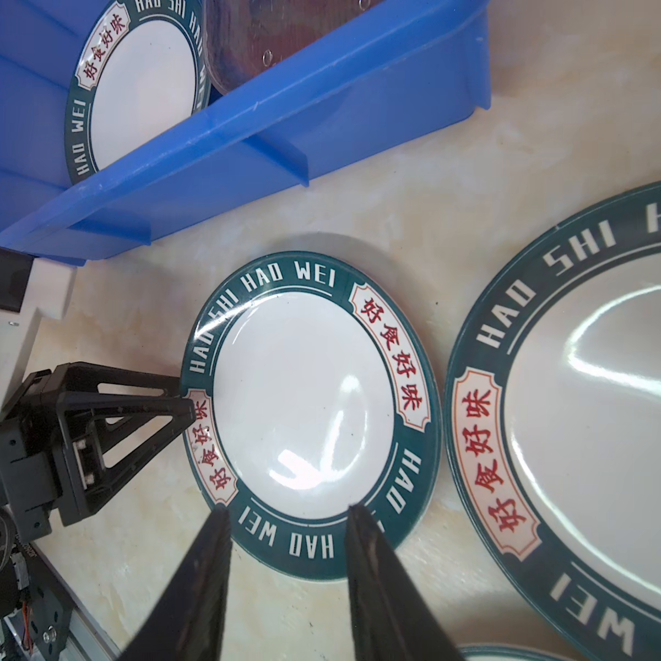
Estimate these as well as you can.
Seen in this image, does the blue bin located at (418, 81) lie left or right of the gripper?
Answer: right
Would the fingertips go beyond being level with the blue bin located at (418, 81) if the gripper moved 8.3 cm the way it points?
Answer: No.
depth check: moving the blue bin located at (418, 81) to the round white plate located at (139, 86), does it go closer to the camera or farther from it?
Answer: farther
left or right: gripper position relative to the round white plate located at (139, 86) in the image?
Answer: right
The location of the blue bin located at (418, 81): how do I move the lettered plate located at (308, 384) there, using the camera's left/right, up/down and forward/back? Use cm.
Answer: 4.0 to the right, 13.1 up, 8.5 back
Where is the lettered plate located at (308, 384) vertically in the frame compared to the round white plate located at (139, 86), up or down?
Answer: down
